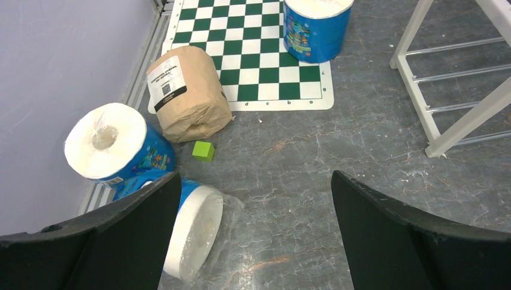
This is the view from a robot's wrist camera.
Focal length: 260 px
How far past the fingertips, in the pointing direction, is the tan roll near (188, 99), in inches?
7.7 inches

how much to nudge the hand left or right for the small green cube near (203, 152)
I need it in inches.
left: 3.3 inches

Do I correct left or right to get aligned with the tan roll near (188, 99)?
left

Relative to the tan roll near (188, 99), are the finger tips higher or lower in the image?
lower

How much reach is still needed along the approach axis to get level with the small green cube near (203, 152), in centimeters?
16.9 centimeters

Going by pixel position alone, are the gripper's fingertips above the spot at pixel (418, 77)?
no

